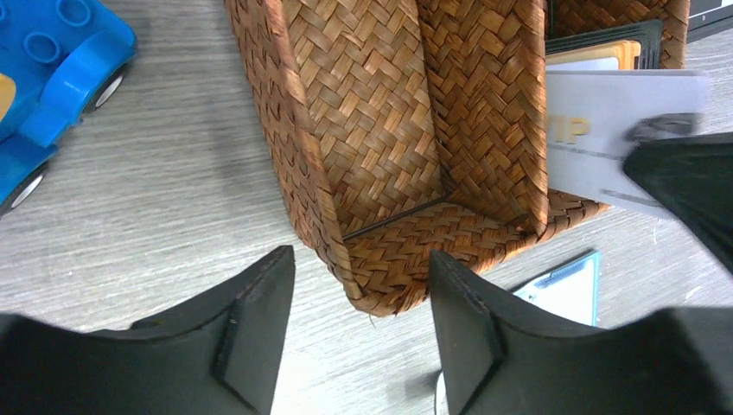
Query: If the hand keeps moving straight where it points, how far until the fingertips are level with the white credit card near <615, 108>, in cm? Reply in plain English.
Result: Roughly 4.4 centimetres ahead of the tips.
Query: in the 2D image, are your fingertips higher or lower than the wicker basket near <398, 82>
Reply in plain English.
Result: The fingertips are lower in the 2D image.
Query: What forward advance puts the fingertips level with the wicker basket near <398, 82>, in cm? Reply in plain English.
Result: Roughly 10.0 centimetres.
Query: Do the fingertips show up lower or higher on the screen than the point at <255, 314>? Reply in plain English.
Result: The fingertips are higher in the image.
